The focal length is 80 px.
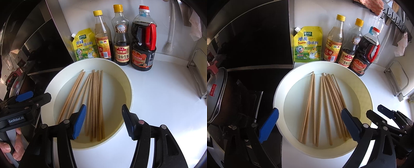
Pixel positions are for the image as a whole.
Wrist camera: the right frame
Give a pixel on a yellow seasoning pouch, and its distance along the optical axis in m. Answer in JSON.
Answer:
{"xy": [307, 45], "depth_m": 0.325}

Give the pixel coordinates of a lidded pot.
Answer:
[218, 93]

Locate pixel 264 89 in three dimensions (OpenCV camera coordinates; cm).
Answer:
(-18.6, 2.2, 28.1)

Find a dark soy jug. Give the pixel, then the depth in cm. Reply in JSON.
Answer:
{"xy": [366, 54], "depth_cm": 26.6}

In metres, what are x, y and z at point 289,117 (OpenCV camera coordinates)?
(-0.062, 0.094, 0.210)

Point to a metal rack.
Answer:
(397, 80)

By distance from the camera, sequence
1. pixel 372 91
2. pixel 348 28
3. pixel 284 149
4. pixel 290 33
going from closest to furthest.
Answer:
pixel 284 149 → pixel 290 33 → pixel 348 28 → pixel 372 91

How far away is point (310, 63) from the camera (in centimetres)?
25.8

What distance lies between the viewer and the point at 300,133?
184mm

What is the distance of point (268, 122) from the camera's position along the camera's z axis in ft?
0.245

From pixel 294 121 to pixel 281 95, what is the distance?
0.081 metres

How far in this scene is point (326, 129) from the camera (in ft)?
0.641

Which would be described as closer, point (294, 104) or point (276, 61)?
point (294, 104)

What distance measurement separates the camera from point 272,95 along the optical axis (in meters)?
0.270

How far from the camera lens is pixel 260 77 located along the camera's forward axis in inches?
12.35

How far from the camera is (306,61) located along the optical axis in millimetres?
371

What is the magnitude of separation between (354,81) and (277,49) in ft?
1.065

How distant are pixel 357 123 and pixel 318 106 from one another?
0.172 m

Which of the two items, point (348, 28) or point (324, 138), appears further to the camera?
point (348, 28)

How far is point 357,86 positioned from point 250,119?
40.7 centimetres

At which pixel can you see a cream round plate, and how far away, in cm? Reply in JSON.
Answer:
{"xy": [366, 93], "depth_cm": 22.0}

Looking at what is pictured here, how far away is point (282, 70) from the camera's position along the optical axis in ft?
1.119
